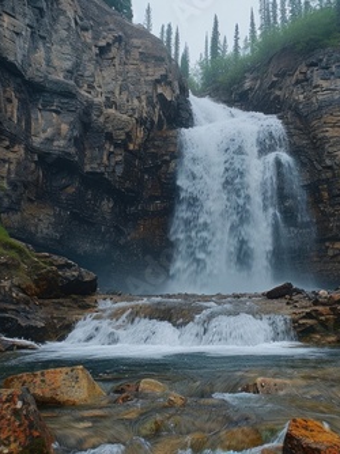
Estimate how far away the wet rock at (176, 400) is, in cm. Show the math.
Edge pixels: (166, 399), (186, 399)
Physical size: about 30.4 cm
Size in the image = 186 - 166 = 20 px
Focal length: about 400 px
Distance = focal length * physical size / size in the image = 400 * 30.4 / 20 = 608.0 cm
